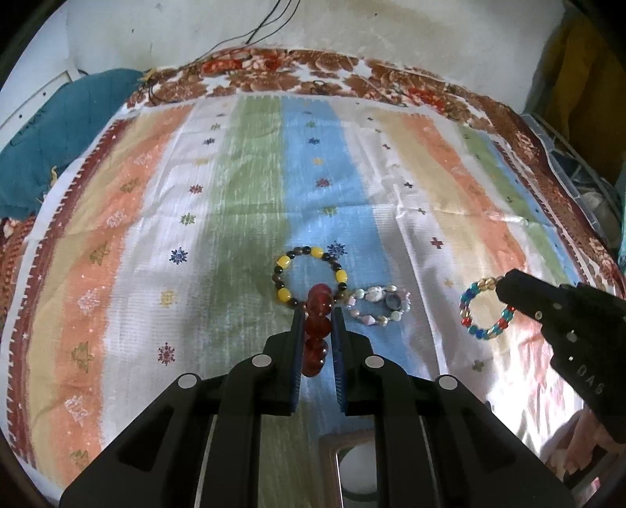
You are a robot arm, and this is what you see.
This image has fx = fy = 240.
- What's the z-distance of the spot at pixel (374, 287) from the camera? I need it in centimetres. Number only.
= 25.6
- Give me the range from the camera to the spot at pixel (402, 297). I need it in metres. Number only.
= 0.253
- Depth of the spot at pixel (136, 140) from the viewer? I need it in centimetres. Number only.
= 36.2
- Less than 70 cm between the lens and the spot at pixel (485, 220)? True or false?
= True
